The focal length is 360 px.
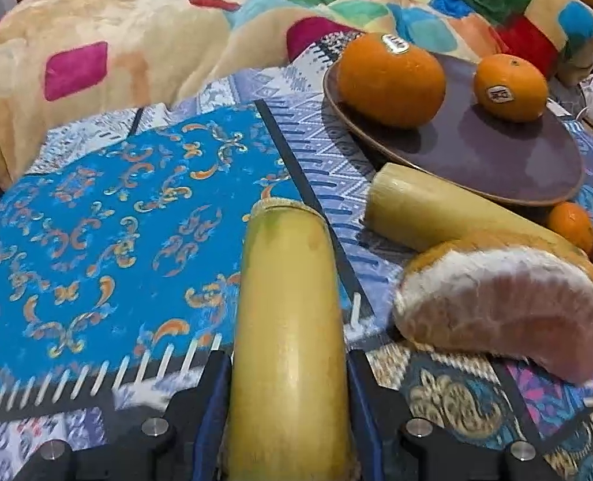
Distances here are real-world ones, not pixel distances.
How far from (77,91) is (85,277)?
12.49 inches

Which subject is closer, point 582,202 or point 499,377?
point 499,377

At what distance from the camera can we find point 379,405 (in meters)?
0.085

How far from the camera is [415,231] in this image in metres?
0.146

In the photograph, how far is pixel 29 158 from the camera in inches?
13.91

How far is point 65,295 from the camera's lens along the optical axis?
0.471ft

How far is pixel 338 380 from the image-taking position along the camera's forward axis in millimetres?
101

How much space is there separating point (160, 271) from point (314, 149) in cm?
11.3

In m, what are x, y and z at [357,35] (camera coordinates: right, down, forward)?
(0.071, -0.239, 0.359)

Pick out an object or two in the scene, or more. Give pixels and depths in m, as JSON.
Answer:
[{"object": "colourful blanket", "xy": [231, 14], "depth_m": 0.424}, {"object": "patterned cloth", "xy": [104, 245], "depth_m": 0.162}]

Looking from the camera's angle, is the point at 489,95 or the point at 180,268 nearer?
the point at 180,268

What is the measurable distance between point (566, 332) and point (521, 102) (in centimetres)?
17.5

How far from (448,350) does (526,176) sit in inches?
5.38

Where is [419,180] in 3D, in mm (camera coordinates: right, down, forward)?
(54, -27, 149)

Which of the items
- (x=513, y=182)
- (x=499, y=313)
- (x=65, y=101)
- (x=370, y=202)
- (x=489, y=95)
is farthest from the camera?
(x=65, y=101)

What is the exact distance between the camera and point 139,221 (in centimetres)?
17.1

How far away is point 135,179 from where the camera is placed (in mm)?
189

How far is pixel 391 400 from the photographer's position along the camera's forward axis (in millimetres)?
87
